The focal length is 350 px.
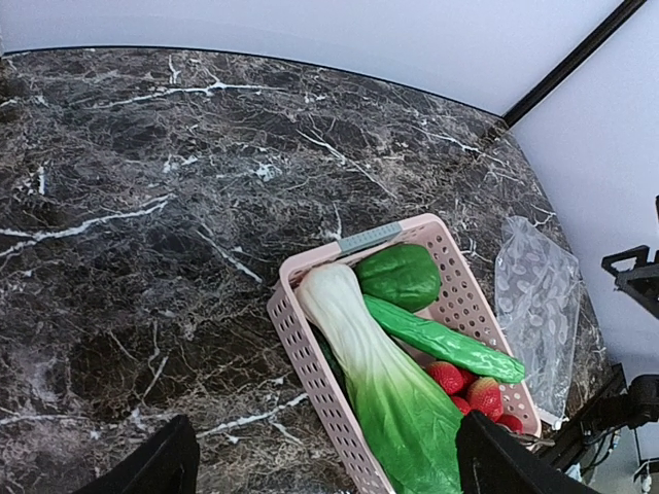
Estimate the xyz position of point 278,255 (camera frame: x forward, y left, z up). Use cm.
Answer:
(37.7, 4.5, -0.8)

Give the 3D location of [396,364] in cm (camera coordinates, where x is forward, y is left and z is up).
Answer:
(25.7, -5.8, -8.9)

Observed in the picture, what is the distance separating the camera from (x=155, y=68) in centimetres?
42.2

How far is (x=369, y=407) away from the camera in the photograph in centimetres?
24.7

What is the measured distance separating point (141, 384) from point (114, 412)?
0.036 metres

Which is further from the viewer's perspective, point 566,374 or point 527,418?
point 566,374

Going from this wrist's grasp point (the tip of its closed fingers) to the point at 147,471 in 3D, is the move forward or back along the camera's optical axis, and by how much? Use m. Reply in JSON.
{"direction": "back", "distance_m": 0.031}

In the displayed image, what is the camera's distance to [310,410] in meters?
0.317

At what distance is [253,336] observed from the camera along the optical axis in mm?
328

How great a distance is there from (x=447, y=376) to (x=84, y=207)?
40.0 cm

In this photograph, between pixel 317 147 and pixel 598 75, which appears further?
pixel 598 75

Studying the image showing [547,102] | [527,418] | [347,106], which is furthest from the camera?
[547,102]

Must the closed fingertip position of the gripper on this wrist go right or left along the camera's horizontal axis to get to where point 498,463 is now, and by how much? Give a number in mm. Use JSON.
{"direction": "right", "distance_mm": 40}

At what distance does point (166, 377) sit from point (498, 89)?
913mm

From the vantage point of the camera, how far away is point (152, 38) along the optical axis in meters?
0.448

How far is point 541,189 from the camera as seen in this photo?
739 millimetres

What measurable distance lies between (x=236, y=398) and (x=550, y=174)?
2.992 feet

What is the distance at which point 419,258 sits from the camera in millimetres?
362

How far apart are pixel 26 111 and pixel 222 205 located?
30.0 cm

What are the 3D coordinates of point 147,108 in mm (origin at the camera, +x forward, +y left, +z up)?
(389, 220, 178)

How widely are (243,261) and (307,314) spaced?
98 millimetres

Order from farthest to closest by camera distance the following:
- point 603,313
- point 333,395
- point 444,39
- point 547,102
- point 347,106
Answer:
point 547,102 → point 603,313 → point 444,39 → point 347,106 → point 333,395

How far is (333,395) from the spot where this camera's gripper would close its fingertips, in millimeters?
176

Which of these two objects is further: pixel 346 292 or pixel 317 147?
pixel 317 147

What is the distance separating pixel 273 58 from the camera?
53.7 centimetres

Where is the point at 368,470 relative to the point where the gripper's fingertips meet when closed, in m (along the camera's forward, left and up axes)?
(0.165, -0.038, -0.135)

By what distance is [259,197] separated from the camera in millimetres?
400
